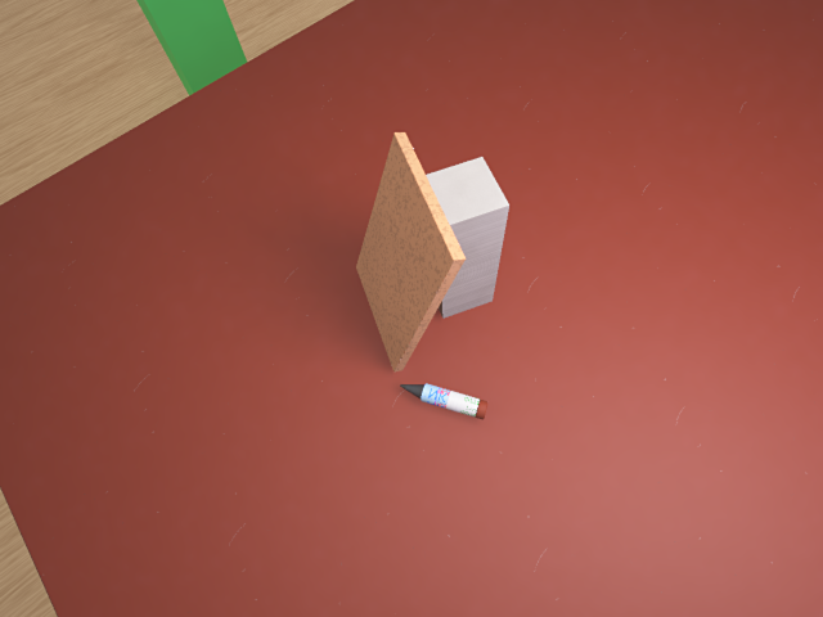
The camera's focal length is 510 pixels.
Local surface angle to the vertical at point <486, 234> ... 0°
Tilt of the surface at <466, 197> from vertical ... 90°
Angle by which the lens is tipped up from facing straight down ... 26°
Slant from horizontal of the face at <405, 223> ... 71°
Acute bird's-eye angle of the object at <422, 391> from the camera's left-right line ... 18°
